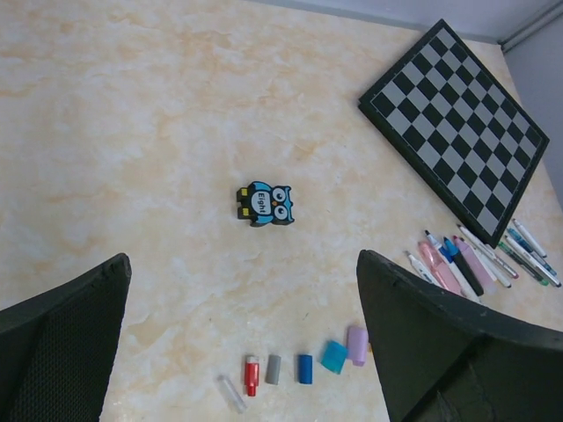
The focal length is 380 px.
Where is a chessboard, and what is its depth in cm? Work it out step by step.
Location: (461, 131)
Edges: (398, 61), (520, 196)
Size in the image = √((520 - 398)² + (196 - 61)²) = 182 px
Physical size ≈ 31.4 cm
Distance from the camera = focal length × physical size / size in the image = 380 × 31.4 / 182 = 65.6 cm
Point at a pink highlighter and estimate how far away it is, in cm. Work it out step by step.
Location: (466, 251)
Edges: (456, 236), (493, 292)
Size in the image = √((493 - 456)² + (292 - 236)²) = 67 px
Physical size ≈ 10.1 cm
Distance from the camera = focal length × physical size / size in the image = 380 × 10.1 / 67 = 57.3 cm
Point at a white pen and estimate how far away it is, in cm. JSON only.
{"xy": [521, 228], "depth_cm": 65.3}
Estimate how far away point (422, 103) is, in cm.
62.7
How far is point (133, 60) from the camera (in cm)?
48.2
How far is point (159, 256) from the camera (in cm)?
42.4
